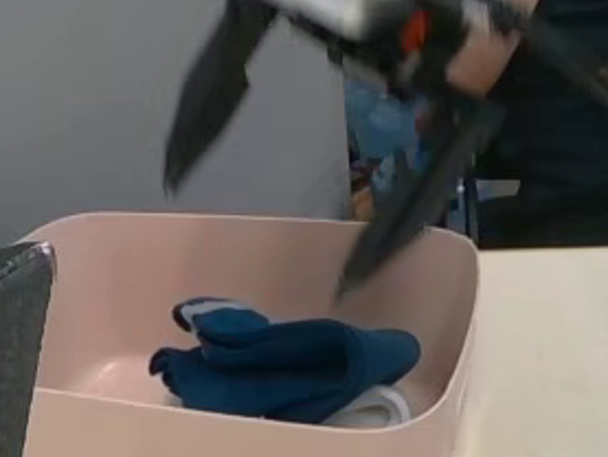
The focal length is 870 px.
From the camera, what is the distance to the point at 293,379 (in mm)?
377

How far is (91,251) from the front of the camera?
1.576ft

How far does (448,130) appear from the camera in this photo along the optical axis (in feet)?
0.944

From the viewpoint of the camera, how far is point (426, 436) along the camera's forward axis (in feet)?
1.000

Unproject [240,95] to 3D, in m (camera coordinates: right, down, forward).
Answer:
(-0.023, -0.048, 0.310)

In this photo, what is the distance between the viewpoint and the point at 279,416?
14.66 inches

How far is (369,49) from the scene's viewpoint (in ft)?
0.894

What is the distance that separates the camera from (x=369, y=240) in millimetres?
312

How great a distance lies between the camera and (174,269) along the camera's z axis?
0.476 metres

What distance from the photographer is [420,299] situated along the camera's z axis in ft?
1.427

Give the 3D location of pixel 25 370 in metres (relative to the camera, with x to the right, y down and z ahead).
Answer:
(-0.028, 0.014, 0.088)

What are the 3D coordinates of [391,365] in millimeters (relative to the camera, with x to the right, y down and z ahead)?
(38, 59, 385)
